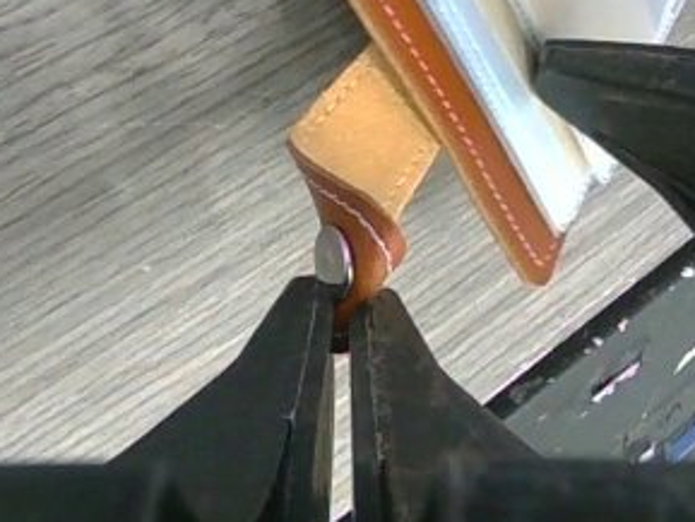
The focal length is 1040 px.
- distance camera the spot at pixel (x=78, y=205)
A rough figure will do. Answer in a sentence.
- From the viewpoint of this photo, the spot at pixel (x=78, y=205) is 163 mm away.
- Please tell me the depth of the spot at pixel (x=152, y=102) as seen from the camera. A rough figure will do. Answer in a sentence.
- Measured from the camera, the spot at pixel (x=152, y=102) is 164 mm away.
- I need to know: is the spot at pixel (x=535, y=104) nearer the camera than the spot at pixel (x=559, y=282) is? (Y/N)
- Y
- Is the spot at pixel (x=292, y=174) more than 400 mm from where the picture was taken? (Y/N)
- N
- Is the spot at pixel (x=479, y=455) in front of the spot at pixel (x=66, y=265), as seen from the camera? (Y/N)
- Y
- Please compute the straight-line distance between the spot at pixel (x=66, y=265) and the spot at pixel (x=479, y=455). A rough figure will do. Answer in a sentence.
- Measured in 3D, the distance from the spot at pixel (x=66, y=265) to the spot at pixel (x=479, y=455) is 100 mm.
